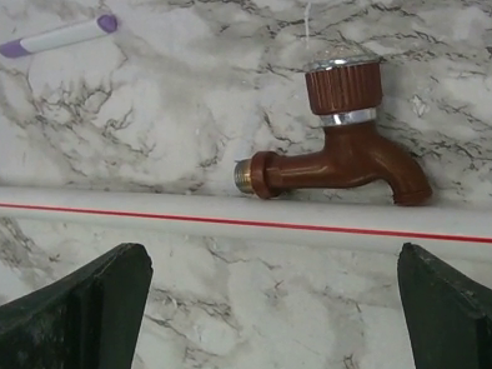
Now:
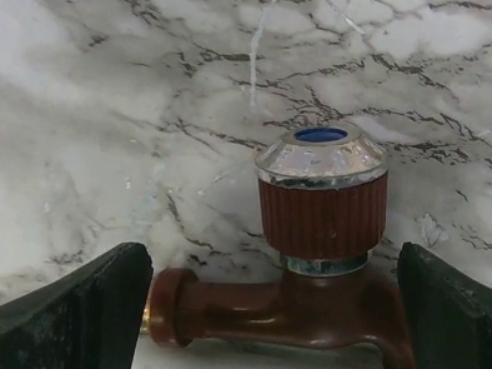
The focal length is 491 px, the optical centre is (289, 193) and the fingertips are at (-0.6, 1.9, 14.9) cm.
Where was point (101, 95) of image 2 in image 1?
[226, 59]
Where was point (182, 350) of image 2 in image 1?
[272, 199]
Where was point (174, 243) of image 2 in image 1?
[268, 141]
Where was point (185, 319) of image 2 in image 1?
[272, 176]
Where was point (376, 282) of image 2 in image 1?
[382, 137]
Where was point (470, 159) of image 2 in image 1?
[436, 55]
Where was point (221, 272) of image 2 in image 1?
[295, 154]
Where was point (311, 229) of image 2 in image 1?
[331, 93]
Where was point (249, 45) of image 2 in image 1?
[304, 14]
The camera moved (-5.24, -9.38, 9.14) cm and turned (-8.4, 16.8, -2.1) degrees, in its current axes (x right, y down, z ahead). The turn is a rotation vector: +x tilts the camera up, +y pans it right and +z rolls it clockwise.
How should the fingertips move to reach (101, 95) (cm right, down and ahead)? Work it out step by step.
Match in image 1: (226, 59)
Lens distortion: small
Corrected for the turn = (226, 59) rotated by (8.4, -16.8, 2.1) degrees = (68, -44)
Parallax in y = -44 − 95 = -139 px
Pixels from centre = -44 − 193 = -237 px
Depth = (focal length × move down − pixels from centre × move ahead) / parallax = (491 × (-9.38) − (-237) × 9.14) / (-139) = (-4605.58 − (-2166.18)) / (-139) = -2439.4 / (-139) = 17.5 cm
Right of the camera = (x − centre x) × depth / focal length = (101 − 289) × 17.5 / 491 = -6.7 cm
Down from the camera = (y − centre y) × depth / focal length = (95 − 193) × 17.5 / 491 = -3.5 cm
Offset = (right, down, depth) − fingertips = (-6.7, -3.5, 17.5) − (-0.6, 1.9, 14.9) = (-6.1, -5.4, 2.6) cm
Between the fingers? no
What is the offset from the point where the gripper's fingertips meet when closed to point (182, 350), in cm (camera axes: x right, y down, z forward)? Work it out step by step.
Match in image 1: (272, 199)
Lens distortion: small
Corrected for the turn = (272, 199) rotated by (8.4, -16.8, 2.1) degrees = (122, 121)
Parallax in y = 121 − 350 = -229 px
Pixels from centre = 121 − 193 = -72 px
Depth = (focal length × move down − pixels from centre × move ahead) / parallax = (491 × (-9.38) − (-72) × 9.14) / (-229) = (-4605.58 − (-658.08)) / (-229) = -3947.5 / (-229) = 17.2 cm
Right of the camera = (x − centre x) × depth / focal length = (182 − 289) × 17.2 / 491 = -3.7 cm
Down from the camera = (y − centre y) × depth / focal length = (350 − 193) × 17.2 / 491 = 5.5 cm
Offset = (right, down, depth) − fingertips = (-3.7, 5.5, 17.2) − (-0.6, 1.9, 14.9) = (-3.1, 3.6, 2.3) cm
Between the fingers? no
